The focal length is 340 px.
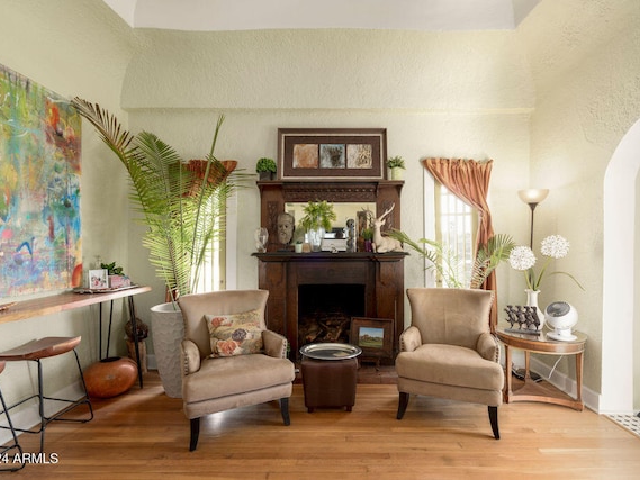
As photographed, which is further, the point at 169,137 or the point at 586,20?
the point at 169,137

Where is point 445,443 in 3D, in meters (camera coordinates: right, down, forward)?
(0.96, 1.55, 2.56)

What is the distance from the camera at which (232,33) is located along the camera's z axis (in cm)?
392

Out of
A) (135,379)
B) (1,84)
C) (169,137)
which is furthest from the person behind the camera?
(169,137)

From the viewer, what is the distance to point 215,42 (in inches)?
157

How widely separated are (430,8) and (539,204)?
255 centimetres

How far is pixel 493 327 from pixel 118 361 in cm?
409

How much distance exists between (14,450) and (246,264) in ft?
8.33

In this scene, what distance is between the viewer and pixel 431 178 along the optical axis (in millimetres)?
4306

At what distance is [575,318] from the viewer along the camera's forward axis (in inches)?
119

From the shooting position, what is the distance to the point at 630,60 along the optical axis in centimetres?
277

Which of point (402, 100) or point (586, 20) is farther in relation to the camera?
point (402, 100)

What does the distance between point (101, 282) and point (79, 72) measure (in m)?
2.17

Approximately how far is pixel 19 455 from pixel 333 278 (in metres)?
3.03

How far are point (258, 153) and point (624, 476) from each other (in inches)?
176

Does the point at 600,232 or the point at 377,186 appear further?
the point at 377,186

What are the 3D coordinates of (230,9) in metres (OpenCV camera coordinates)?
(-0.96, -2.48, 3.74)

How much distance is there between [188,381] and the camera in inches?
102

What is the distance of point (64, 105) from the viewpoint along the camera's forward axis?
3.43m

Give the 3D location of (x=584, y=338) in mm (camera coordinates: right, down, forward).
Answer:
(2408, 900, 3013)

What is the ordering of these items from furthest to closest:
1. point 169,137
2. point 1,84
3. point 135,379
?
point 169,137 → point 135,379 → point 1,84

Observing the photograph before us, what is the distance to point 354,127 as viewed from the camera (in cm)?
435

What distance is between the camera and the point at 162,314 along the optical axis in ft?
11.1
